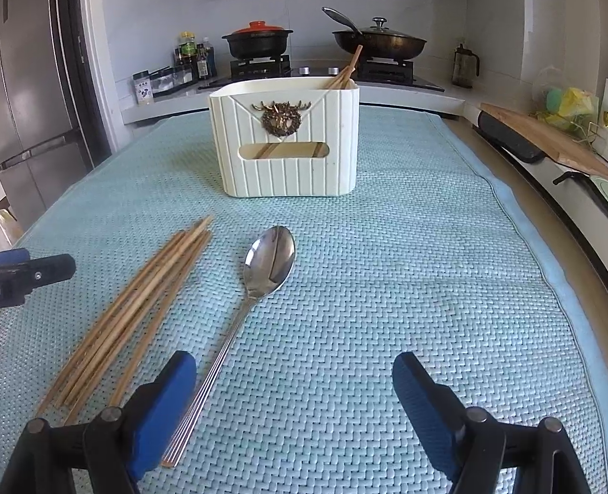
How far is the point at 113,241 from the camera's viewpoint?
0.291m

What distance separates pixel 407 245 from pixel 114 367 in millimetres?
269

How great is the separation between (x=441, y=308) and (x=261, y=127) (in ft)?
0.778

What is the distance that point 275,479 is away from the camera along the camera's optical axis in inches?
4.68

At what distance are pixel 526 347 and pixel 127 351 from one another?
30.6cm

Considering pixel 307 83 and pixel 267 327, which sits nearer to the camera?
pixel 267 327

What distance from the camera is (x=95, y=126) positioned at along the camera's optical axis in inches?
27.81

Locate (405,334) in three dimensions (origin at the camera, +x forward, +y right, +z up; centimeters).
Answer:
(19.1, 7.1, -6.0)

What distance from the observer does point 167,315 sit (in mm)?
204

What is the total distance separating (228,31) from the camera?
101.9 centimetres

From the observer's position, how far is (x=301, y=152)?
300 mm

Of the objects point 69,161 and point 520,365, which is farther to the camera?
point 69,161

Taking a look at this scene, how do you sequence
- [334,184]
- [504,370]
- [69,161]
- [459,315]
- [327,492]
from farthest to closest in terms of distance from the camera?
[69,161], [334,184], [459,315], [504,370], [327,492]

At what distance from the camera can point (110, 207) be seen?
354 millimetres

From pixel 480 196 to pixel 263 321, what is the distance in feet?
1.064

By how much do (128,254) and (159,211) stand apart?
0.267 ft

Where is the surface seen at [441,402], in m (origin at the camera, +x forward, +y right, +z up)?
(0.073, 0.042, -0.046)

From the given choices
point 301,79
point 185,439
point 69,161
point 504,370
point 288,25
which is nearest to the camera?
point 185,439

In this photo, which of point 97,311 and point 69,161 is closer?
point 97,311

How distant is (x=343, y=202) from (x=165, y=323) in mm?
224

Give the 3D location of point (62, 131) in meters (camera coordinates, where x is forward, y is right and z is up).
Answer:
(0.720, -0.842, 0.438)

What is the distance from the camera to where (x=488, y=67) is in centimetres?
78.2

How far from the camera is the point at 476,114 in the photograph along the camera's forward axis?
0.572m
